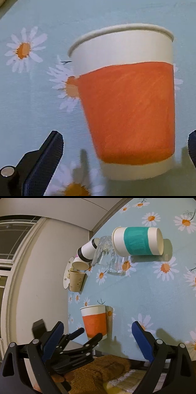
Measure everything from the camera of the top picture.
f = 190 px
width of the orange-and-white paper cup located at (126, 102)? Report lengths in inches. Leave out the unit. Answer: 2.4
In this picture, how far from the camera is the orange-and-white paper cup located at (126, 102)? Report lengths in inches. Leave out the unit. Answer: 4.2
